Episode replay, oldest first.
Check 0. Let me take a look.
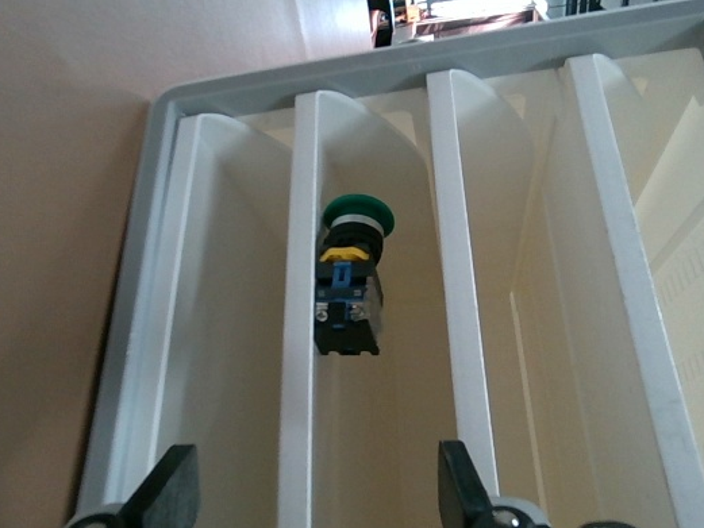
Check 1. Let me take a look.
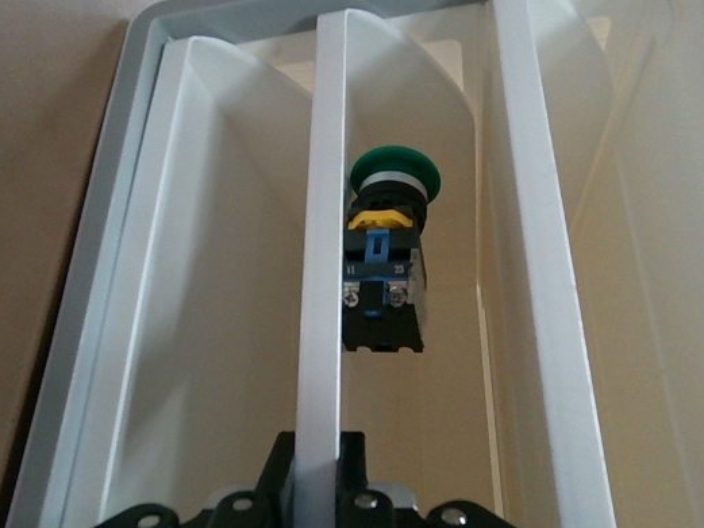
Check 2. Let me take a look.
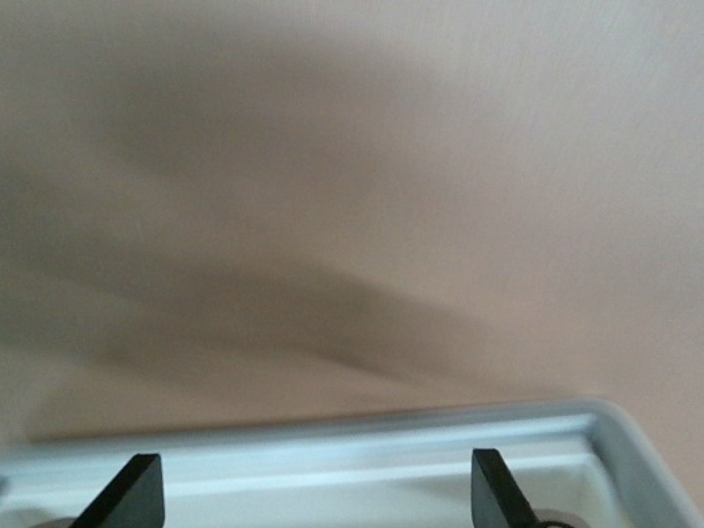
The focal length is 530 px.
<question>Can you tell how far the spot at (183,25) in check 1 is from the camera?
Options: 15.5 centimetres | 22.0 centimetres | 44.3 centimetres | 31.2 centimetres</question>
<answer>22.0 centimetres</answer>
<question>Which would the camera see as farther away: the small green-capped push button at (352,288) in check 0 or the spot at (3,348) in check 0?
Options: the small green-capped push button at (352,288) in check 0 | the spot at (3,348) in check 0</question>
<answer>the small green-capped push button at (352,288) in check 0</answer>
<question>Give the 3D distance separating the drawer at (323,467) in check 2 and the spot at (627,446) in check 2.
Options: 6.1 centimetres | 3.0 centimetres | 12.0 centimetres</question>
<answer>12.0 centimetres</answer>
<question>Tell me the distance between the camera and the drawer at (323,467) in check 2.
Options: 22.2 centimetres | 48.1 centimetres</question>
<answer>22.2 centimetres</answer>
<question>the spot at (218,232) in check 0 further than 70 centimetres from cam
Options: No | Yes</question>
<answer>No</answer>
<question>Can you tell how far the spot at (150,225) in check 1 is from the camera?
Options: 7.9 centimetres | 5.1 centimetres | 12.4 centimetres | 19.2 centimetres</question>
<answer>19.2 centimetres</answer>
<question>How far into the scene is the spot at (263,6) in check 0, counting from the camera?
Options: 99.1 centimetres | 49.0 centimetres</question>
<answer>49.0 centimetres</answer>
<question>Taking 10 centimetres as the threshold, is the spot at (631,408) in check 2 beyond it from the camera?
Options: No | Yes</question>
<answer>Yes</answer>
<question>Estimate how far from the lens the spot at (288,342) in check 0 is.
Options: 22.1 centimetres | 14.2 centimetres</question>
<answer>22.1 centimetres</answer>
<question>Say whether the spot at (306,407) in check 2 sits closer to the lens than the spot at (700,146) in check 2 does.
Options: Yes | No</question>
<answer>No</answer>
